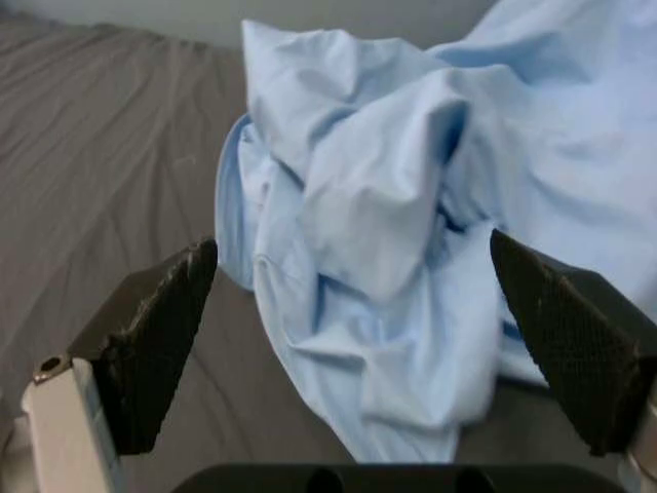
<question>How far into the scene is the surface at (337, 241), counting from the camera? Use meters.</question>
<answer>0.256 m, roughly.</answer>
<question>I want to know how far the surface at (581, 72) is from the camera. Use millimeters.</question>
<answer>It's roughly 397 mm from the lens.</answer>
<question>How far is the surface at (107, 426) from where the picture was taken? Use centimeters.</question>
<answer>It's roughly 6.7 cm from the lens.</answer>
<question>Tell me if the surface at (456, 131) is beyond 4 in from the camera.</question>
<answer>yes</answer>
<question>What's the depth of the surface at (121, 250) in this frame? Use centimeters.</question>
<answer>39.2 cm from the camera.</answer>
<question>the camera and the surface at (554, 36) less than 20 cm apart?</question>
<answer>no</answer>
